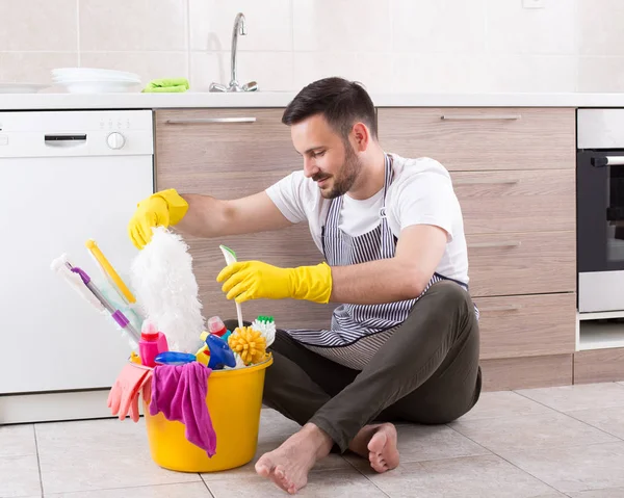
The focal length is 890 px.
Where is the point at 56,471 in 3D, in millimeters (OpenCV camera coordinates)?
(-565, 493, 1962)

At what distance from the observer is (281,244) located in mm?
2492

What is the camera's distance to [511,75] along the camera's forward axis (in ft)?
10.7

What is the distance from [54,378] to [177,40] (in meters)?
1.24

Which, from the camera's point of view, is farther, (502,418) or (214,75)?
(214,75)

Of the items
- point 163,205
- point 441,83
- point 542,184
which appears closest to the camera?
point 163,205

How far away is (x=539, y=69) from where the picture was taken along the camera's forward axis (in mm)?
3303

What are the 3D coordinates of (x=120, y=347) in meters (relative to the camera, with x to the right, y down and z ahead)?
(-0.52, 0.27, 2.40)

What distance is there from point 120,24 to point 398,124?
104 cm

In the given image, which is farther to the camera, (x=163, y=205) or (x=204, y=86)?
(x=204, y=86)

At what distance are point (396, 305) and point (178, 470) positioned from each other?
2.13 feet

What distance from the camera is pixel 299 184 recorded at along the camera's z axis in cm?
231

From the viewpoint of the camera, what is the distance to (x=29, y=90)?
8.01ft

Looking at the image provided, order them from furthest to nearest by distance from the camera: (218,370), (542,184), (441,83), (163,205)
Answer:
1. (441,83)
2. (542,184)
3. (163,205)
4. (218,370)

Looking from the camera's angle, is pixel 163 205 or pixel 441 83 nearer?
pixel 163 205

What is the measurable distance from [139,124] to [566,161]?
49.5 inches

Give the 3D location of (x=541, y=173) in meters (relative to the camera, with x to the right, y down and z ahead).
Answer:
(0.68, -0.23, 2.63)

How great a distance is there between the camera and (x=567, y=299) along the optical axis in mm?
2678

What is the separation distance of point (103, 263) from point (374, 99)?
909mm

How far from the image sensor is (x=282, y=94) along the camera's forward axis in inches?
96.1

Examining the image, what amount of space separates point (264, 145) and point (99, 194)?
0.47m

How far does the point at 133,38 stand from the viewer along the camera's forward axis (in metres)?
2.94

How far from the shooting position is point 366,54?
313 centimetres
